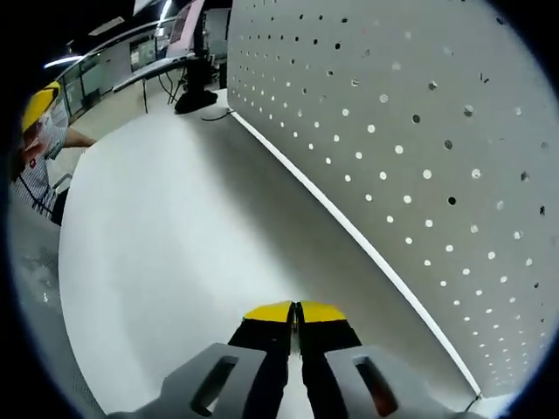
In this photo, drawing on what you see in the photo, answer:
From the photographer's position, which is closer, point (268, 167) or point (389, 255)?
point (389, 255)

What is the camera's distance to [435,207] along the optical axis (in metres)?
0.097

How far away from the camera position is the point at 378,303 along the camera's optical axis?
14.2 centimetres

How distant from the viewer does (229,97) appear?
284 mm

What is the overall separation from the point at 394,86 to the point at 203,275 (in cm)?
19.9

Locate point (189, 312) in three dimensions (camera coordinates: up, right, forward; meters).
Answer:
(-0.078, -0.080, 0.116)

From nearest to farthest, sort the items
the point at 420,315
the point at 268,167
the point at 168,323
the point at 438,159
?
1. the point at 438,159
2. the point at 168,323
3. the point at 420,315
4. the point at 268,167

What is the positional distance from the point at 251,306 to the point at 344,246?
10.2cm

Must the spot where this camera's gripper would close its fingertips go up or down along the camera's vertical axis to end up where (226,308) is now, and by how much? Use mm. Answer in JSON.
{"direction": "down", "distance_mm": 18}

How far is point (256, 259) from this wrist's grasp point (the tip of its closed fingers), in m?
0.050

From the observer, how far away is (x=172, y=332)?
10.3 cm

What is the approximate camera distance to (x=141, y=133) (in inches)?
9.95

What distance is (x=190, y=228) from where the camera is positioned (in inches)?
6.32

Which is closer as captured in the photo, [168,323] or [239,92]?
[168,323]

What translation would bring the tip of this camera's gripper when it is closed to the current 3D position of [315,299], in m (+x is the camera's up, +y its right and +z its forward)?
(-0.015, 0.010, 0.012)

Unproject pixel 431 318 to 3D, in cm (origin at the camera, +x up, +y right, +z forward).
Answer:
(-10.8, 14.7, 12.7)

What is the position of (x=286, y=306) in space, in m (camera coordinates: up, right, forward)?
(-0.051, -0.002, 0.093)

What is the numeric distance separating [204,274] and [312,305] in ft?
0.309

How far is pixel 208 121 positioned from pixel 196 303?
296 mm

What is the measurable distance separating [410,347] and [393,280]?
0.076 metres

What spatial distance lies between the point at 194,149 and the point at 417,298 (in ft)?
1.075

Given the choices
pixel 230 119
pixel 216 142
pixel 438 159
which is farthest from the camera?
pixel 230 119

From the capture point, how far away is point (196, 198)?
0.182m

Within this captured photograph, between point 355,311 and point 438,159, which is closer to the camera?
point 438,159

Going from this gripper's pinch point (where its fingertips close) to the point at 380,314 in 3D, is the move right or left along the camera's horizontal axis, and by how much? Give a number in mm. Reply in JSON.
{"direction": "right", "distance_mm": 71}

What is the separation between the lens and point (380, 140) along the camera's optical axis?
113 mm

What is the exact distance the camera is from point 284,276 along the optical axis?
0.149m
